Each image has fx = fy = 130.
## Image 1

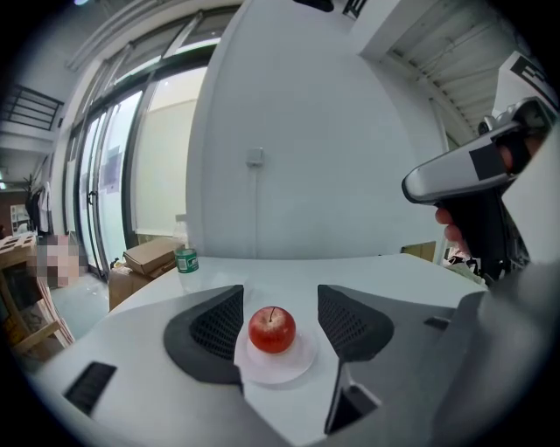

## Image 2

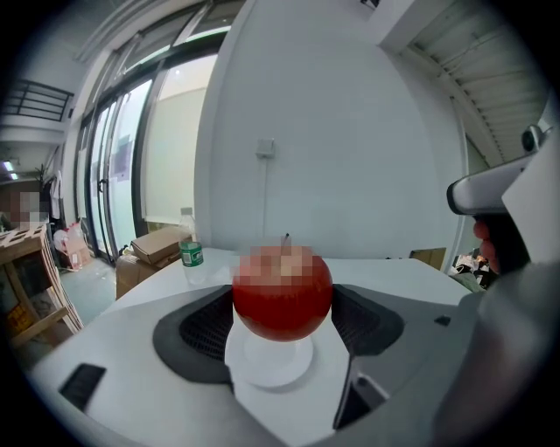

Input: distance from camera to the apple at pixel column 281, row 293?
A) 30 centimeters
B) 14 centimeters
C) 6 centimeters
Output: C
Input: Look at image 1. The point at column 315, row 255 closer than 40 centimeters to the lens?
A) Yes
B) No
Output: B
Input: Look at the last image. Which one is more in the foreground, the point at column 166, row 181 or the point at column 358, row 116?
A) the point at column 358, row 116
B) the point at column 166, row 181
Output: A
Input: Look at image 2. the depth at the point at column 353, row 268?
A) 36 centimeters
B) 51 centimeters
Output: B
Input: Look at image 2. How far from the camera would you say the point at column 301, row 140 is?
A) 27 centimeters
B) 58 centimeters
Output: B
